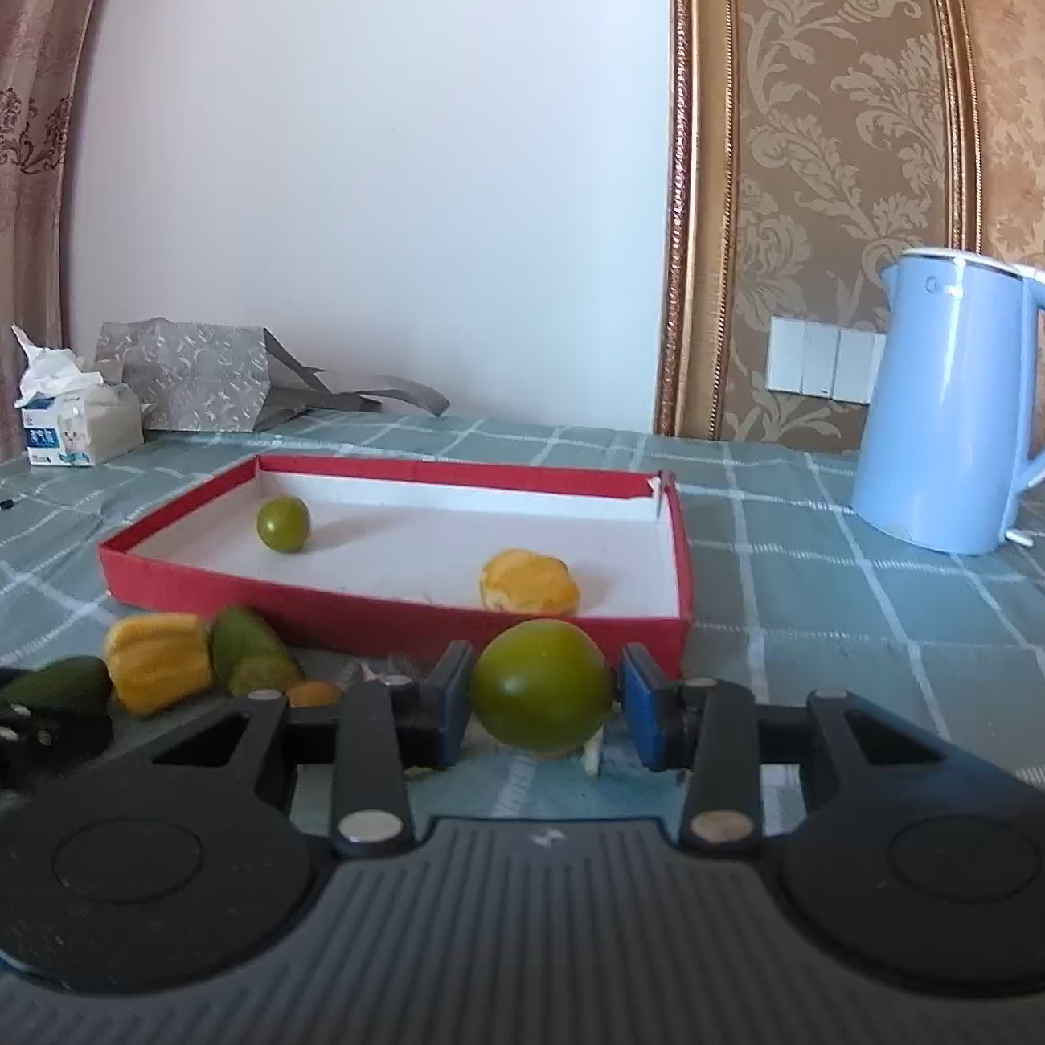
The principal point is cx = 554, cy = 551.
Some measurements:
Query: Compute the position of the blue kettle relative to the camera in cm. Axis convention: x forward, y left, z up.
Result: (38.6, -30.8, 2.9)
